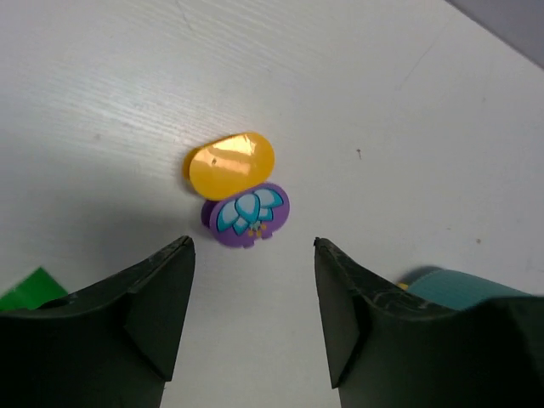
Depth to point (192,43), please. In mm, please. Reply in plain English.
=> The camera is separated from point (192,43) by 238 mm.
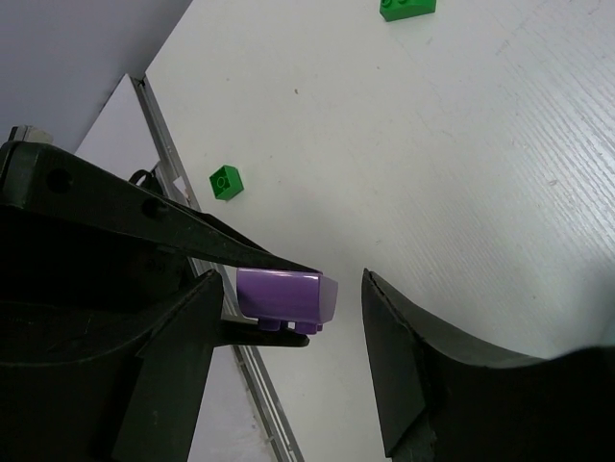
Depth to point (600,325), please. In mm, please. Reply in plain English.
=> The camera is separated from point (600,325) by 269 mm.
